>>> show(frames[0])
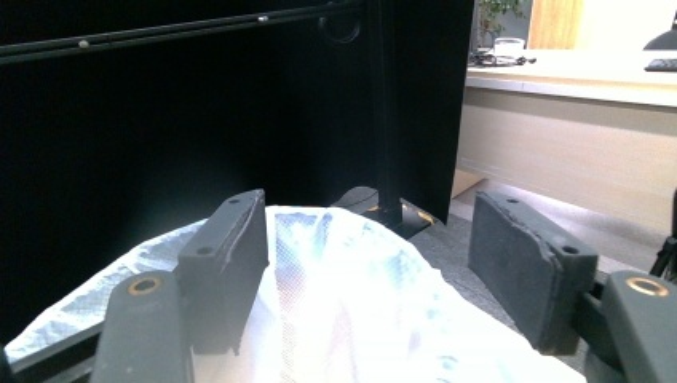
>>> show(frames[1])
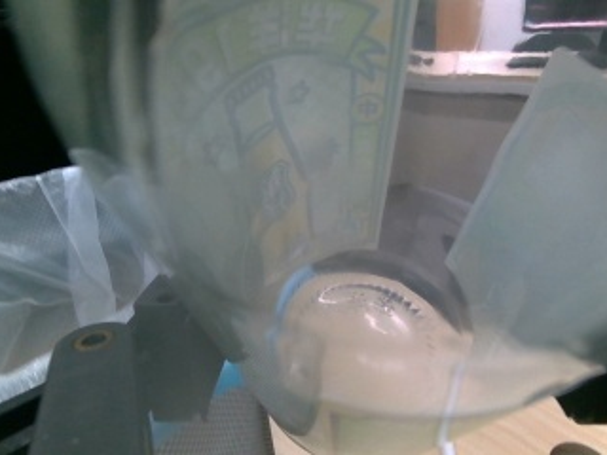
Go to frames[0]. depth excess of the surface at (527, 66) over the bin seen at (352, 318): 128 centimeters.
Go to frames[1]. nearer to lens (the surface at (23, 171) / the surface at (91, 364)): The surface at (91, 364).
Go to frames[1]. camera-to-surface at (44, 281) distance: 32 centimeters.
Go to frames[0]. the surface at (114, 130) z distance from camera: 105 centimeters.
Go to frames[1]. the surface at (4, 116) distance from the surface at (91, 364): 133 centimeters.
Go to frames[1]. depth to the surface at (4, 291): 30 centimeters.
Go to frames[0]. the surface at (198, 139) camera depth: 123 centimeters.
